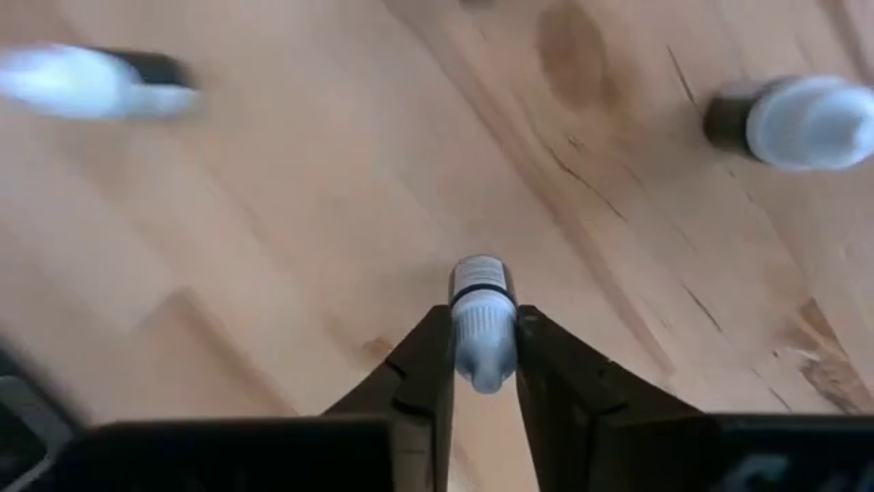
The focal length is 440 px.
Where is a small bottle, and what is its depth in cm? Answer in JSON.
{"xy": [796, 120], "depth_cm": 8.3}
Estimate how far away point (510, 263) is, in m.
0.140
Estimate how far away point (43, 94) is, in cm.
10.1
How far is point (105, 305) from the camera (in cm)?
17.3
